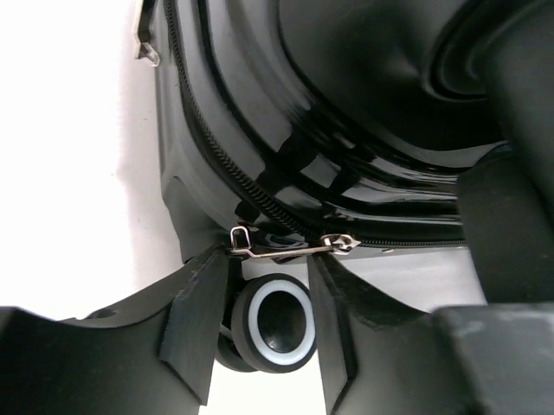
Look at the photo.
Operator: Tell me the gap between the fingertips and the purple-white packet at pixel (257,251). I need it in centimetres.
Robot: Not in this picture
Operator: Find the black shell. Give the pixel, then the depth in centimetres.
Robot: (346,104), 9.5cm
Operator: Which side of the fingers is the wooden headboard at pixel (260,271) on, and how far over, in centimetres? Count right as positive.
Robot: Can't see any wooden headboard
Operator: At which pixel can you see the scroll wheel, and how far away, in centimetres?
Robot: Scroll wheel not visible
